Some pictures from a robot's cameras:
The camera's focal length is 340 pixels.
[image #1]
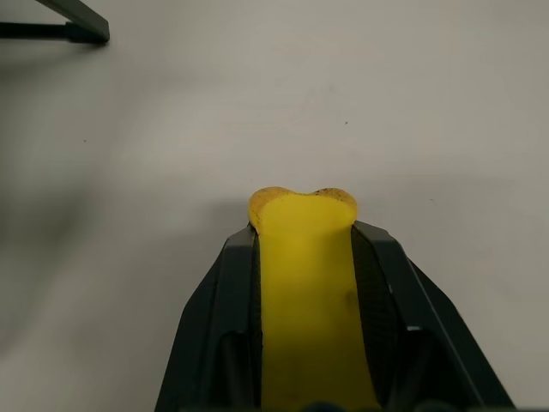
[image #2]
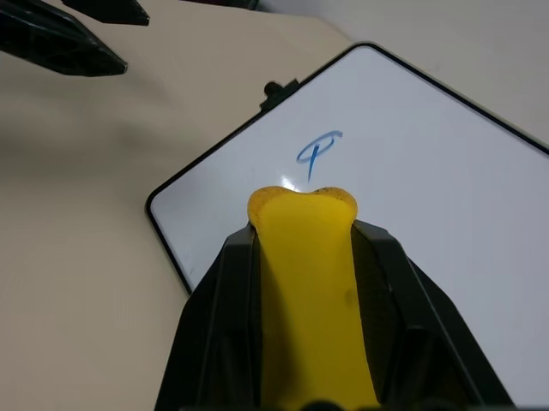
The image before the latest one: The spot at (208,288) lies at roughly 3 inches from the camera.
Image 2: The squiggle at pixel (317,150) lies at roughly 8 inches from the camera.
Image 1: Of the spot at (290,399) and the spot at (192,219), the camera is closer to the spot at (290,399).
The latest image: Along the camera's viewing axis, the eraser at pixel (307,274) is 4 inches out.
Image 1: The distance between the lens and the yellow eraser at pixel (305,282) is 3 inches.
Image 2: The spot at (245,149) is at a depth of 9 inches.
